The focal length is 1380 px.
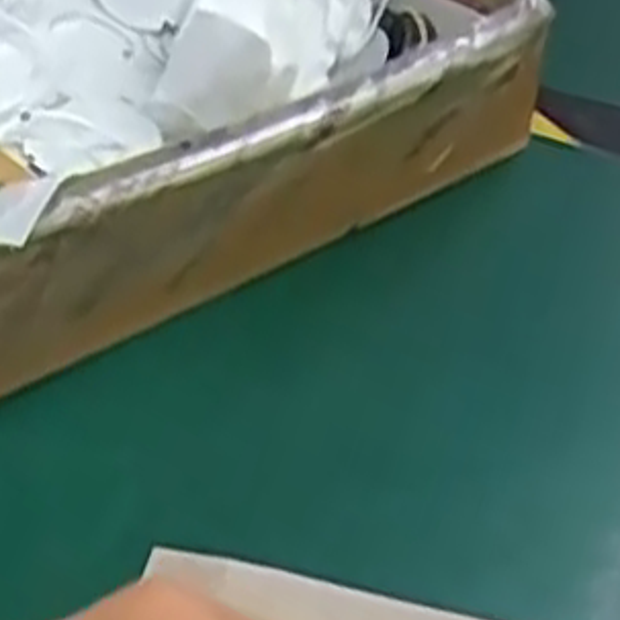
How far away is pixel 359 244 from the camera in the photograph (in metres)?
0.469

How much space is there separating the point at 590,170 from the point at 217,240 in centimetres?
18.0

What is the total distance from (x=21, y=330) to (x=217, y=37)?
10.9 centimetres

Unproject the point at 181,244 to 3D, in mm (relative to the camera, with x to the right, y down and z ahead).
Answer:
(-37, -19, 394)

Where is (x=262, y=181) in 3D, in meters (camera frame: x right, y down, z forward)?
(-0.014, -0.037, 0.397)

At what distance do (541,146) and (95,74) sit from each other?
0.177m

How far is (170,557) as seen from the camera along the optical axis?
0.340 meters

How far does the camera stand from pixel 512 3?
470 mm

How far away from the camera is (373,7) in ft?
1.513

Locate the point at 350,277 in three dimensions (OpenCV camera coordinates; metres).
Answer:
(0.014, -0.011, 0.471)

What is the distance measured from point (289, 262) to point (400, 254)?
1.95 inches

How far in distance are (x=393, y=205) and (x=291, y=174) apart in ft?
0.247

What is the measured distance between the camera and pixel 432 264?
0.492 meters

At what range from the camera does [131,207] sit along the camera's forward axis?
366mm

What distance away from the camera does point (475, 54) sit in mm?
449

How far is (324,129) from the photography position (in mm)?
406

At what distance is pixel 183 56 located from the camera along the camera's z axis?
1.353 ft

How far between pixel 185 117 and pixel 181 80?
0.036 ft
